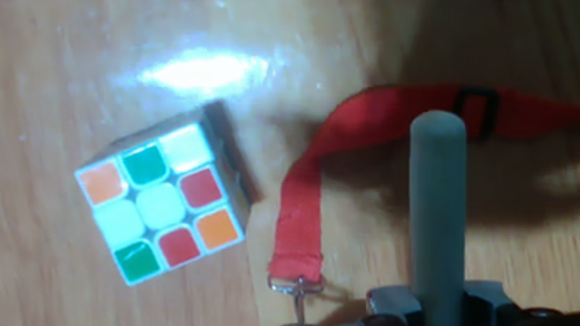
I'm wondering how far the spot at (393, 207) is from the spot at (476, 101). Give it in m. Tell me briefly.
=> 0.068 meters
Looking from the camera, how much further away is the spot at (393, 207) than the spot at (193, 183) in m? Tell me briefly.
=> Looks like 0.061 meters.
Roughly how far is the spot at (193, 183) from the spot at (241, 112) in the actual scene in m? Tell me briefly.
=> Approximately 0.063 meters.
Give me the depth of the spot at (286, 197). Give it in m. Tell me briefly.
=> Close to 0.345 meters.
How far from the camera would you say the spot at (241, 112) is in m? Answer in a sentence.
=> It's roughly 0.344 meters from the lens.
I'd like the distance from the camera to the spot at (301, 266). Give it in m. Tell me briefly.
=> Close to 0.356 meters.
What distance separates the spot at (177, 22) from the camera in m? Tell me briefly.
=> About 0.335 meters from the camera.
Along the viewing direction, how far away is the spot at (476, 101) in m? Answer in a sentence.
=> I'd say 0.329 meters.
